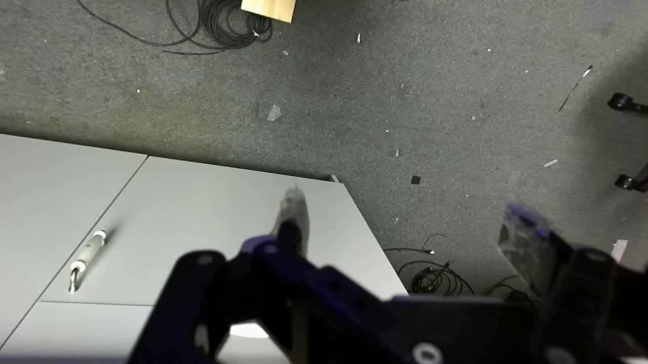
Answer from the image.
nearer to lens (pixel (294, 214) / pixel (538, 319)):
pixel (538, 319)
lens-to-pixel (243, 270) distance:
11.2 centimeters
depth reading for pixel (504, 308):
9.2 centimeters
